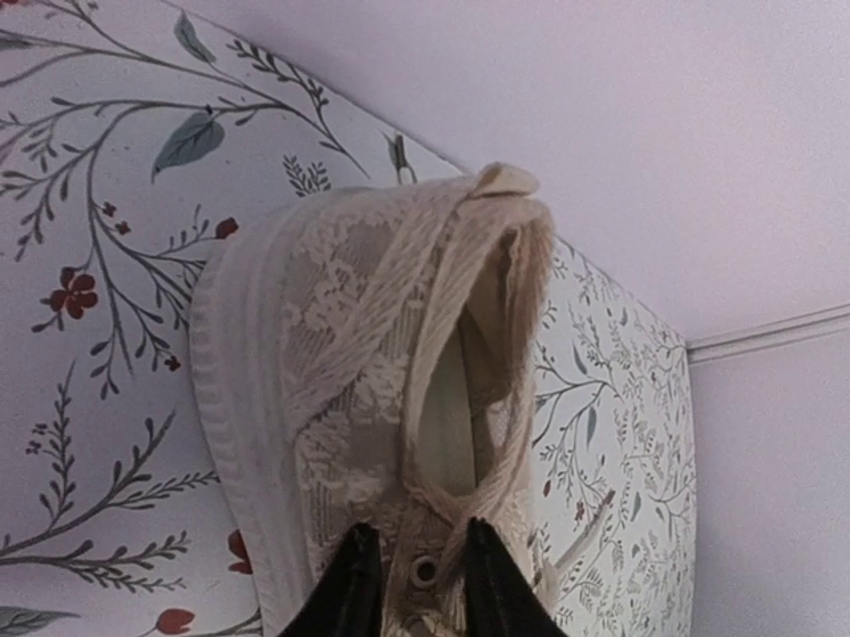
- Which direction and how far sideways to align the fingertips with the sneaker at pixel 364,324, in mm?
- Left 11 millimeters.
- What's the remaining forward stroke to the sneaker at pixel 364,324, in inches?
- ~0.5 inches.
